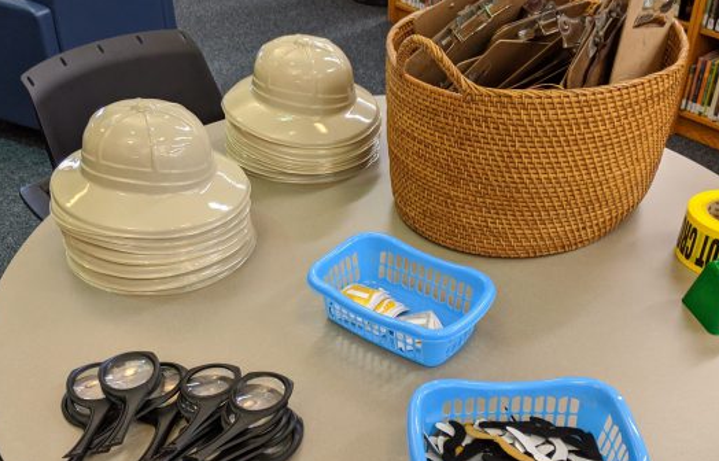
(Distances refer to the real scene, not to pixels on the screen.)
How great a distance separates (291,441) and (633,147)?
63 cm

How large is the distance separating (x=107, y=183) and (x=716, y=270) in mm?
857

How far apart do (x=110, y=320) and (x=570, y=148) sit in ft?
2.26

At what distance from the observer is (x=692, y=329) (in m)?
1.03

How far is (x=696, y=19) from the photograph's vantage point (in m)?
2.87

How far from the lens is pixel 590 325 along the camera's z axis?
1037 mm

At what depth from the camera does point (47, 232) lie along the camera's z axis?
4.12ft

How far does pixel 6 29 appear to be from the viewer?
2.75m

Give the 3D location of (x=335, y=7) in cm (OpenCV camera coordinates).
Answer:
(-14, -133, 450)

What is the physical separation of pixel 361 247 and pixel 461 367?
26cm

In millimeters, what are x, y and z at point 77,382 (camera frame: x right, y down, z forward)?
(-352, 189, 928)

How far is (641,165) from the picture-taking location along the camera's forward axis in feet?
3.65

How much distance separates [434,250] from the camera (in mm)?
1184

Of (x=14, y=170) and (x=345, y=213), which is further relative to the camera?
(x=14, y=170)

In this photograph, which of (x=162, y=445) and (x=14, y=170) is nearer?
(x=162, y=445)

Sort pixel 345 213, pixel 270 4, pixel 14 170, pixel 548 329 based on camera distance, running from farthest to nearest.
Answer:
pixel 270 4 → pixel 14 170 → pixel 345 213 → pixel 548 329

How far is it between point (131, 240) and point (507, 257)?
1.86 ft

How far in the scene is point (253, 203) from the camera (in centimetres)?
131

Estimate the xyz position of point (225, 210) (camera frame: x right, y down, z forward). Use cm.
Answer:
(-20, -3, 110)

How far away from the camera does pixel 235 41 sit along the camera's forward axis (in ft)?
13.2

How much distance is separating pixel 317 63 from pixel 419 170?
0.28 metres

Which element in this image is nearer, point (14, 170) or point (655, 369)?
point (655, 369)

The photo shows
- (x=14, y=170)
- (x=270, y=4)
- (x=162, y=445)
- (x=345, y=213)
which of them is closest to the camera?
(x=162, y=445)
